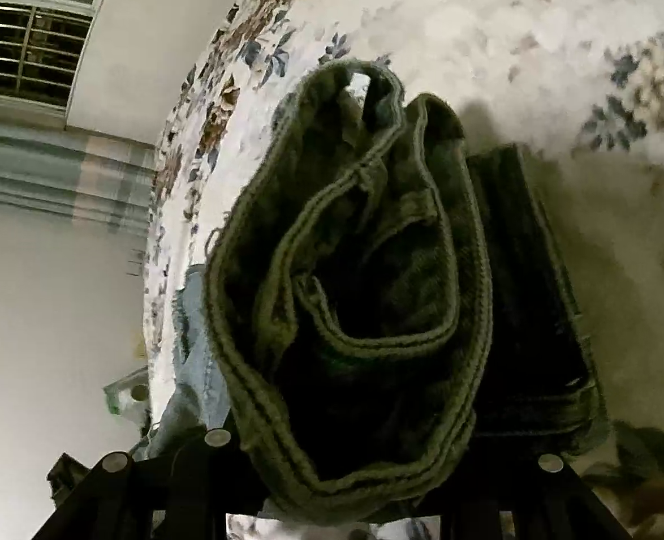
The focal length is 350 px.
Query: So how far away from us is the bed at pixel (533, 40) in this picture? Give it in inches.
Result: 6.3 inches.
